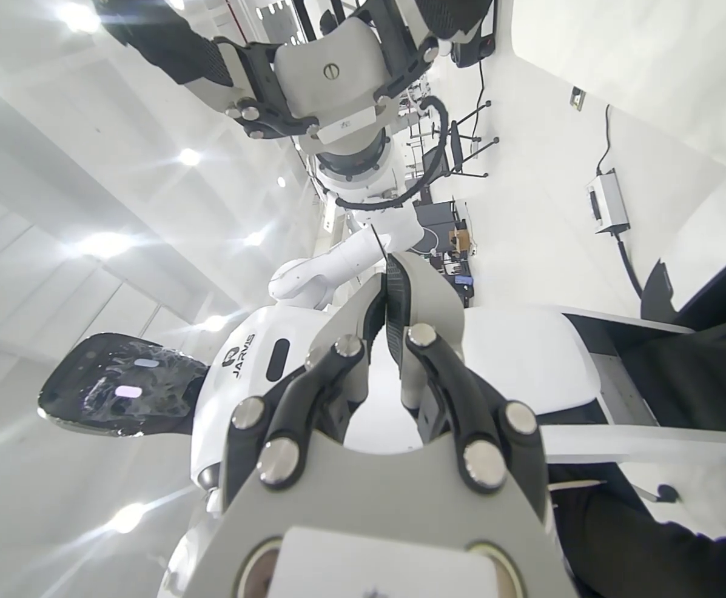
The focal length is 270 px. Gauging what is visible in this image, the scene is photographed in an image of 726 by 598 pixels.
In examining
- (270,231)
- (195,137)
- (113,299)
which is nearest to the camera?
(113,299)

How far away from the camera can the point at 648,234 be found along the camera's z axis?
981 millimetres

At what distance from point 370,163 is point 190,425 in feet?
1.91

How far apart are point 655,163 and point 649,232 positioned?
0.27 meters

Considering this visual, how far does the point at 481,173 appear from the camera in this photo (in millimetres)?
3040

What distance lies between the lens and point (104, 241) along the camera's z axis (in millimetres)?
3727

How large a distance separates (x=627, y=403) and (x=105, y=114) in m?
5.48

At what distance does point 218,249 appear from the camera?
15.657ft

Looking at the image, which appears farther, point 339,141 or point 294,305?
point 294,305

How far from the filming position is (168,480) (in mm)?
3996

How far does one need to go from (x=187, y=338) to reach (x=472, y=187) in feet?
15.96

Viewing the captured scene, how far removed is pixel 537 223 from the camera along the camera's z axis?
1893 mm

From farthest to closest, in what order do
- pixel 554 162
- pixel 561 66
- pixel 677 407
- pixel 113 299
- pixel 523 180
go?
pixel 113 299
pixel 523 180
pixel 554 162
pixel 677 407
pixel 561 66

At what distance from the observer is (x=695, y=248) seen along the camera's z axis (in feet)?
1.60

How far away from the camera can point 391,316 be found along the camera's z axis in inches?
4.62

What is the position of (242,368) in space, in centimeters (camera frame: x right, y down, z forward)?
(-18.1, 10.1, 44.1)

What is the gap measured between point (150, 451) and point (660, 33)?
508.9 cm

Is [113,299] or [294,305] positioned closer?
[294,305]

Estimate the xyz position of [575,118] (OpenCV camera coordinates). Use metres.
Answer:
(1.149, -0.979, 1.272)

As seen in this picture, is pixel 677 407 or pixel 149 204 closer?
pixel 677 407

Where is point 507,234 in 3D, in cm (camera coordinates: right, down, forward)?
(145.5, -66.1, 253.7)

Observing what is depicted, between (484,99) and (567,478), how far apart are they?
3.22m

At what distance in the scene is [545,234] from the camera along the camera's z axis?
1.80m
